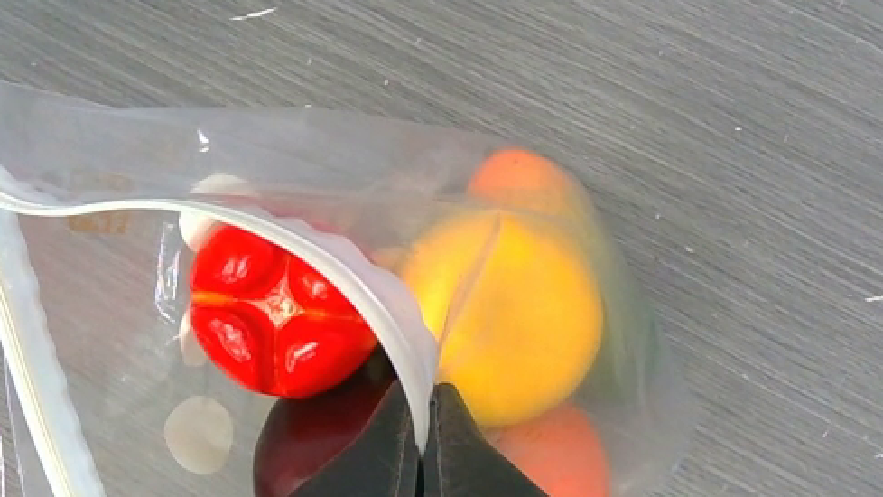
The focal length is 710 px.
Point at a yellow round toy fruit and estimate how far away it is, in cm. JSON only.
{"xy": [504, 288], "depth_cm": 22.7}
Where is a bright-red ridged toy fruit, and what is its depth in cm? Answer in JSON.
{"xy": [271, 320], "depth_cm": 22.3}
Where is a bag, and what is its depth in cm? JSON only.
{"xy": [156, 282], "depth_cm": 36.6}
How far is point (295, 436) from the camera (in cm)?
23.8
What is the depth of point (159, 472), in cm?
35.6
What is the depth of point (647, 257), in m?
0.340
